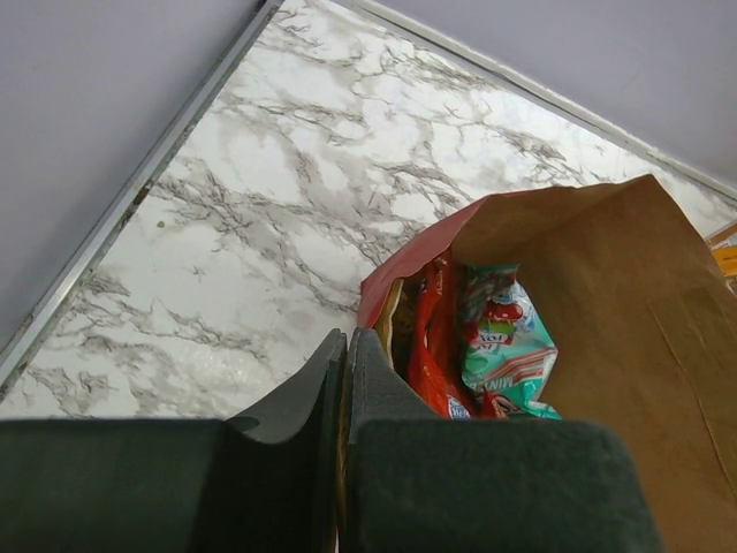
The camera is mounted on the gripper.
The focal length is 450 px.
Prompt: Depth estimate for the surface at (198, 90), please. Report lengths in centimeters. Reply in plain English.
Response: Seen from the camera, the surface at (198, 90) lies at a depth of 52.7 cm.

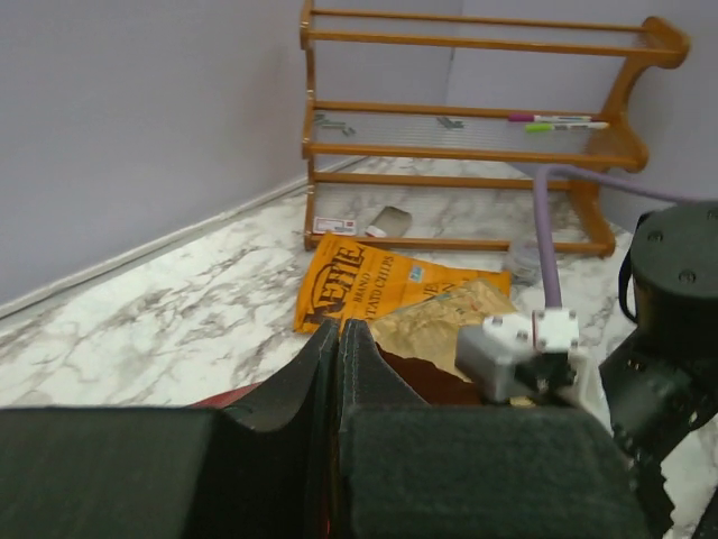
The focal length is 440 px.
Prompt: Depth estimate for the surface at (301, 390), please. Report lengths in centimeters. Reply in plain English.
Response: Seen from the camera, the surface at (301, 390) lies at a depth of 8.6 cm.

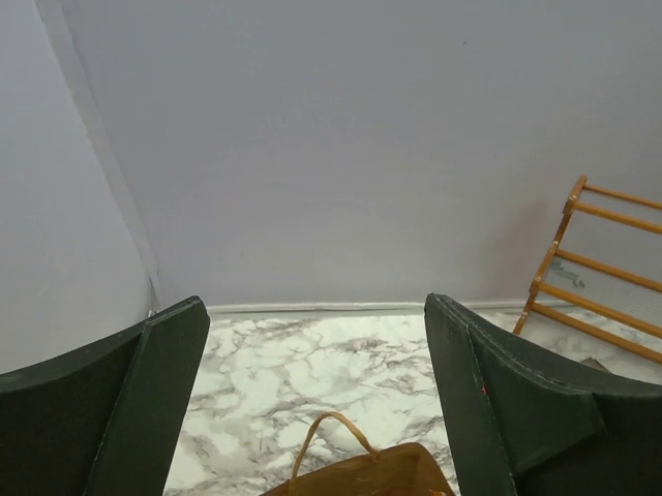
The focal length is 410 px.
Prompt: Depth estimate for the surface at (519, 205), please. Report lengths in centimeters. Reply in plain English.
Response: Seen from the camera, the surface at (519, 205) lies at a depth of 74.1 cm.

